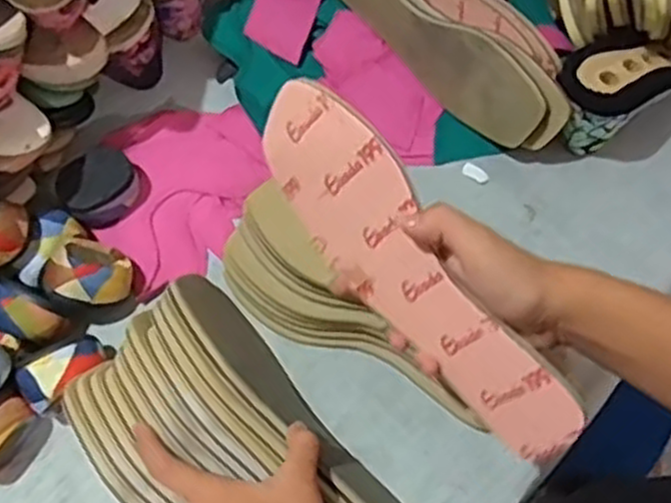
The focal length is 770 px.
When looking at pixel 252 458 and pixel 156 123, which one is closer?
pixel 252 458

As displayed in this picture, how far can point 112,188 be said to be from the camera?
2.048 feet

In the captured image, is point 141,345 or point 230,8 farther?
point 230,8

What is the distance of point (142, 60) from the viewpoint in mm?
639

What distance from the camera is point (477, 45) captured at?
0.587 meters

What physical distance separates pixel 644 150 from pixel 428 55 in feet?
0.640

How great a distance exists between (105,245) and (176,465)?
0.209m

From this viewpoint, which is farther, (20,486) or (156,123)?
(156,123)

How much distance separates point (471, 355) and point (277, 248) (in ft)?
0.604

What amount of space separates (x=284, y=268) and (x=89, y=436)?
0.169 m

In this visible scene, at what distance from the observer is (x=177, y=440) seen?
19.36 inches

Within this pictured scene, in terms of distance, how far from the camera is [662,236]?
61.3 cm

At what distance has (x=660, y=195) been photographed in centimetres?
62.4

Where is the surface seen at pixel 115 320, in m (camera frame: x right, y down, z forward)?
(-0.172, 0.054, 0.611)

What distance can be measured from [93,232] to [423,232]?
347 millimetres

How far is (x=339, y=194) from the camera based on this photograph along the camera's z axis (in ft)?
1.411

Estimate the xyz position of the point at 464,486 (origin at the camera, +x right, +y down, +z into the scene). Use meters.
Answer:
(0.091, 0.166, 0.542)

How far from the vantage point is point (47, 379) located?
0.548 metres

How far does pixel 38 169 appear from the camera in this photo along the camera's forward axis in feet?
2.114

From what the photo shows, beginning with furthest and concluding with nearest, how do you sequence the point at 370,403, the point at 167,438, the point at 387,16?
the point at 387,16, the point at 370,403, the point at 167,438

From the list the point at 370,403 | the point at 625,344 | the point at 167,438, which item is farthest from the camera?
the point at 370,403

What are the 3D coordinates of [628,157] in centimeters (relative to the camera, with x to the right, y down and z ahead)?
(24.1, -7.8, 62.9)

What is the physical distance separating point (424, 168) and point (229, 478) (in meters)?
0.300
